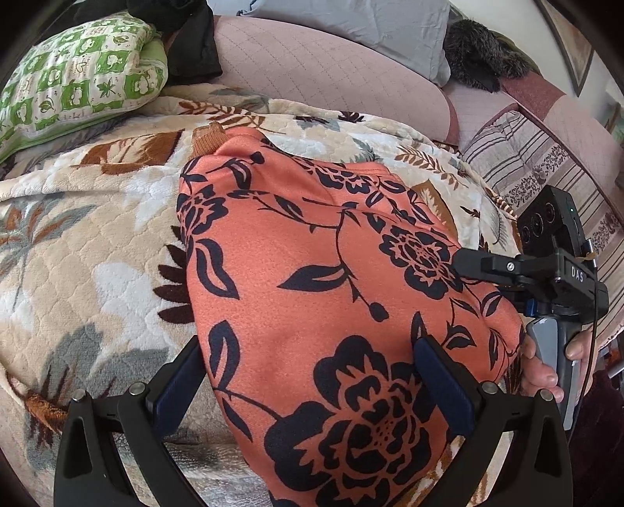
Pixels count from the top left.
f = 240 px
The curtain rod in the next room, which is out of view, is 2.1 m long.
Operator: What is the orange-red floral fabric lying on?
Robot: A beige leaf-patterned blanket
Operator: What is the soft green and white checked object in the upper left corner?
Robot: Pillow
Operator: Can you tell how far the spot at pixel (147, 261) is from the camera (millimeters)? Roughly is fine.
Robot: Approximately 140 millimeters.
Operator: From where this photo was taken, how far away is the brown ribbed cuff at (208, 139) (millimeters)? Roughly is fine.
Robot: Approximately 156 millimeters.
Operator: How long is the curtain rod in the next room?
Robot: 2.1 m
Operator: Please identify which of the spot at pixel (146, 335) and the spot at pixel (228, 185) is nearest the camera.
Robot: The spot at pixel (146, 335).
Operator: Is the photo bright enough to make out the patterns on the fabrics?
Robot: Yes, the lighting is bright enough to see the patterns clearly.
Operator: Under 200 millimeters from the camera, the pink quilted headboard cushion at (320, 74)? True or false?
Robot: False.
